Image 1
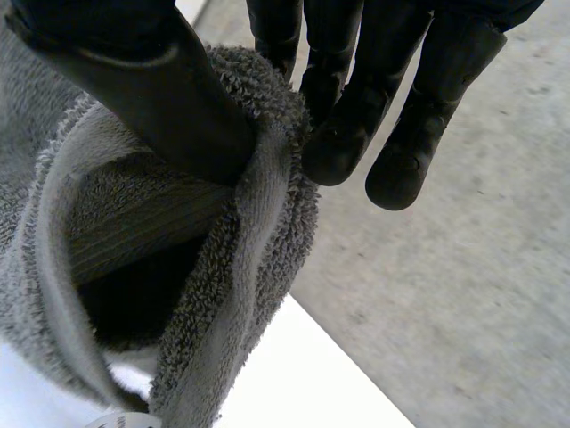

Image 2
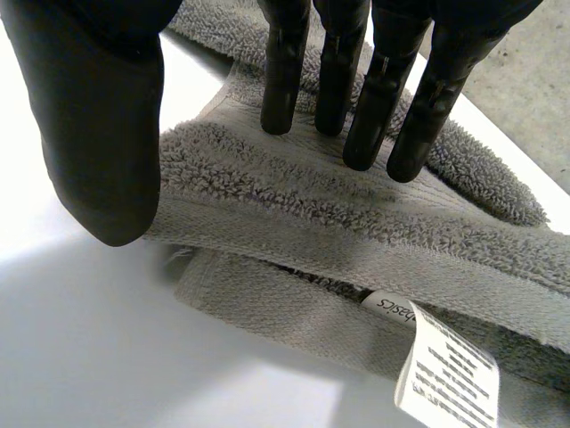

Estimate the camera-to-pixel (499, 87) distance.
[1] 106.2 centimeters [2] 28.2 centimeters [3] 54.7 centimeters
[3] 54.7 centimeters
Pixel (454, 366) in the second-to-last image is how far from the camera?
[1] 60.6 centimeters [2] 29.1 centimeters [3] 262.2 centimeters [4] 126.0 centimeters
[1] 60.6 centimeters
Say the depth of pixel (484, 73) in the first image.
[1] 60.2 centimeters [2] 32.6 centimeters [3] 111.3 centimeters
[1] 60.2 centimeters
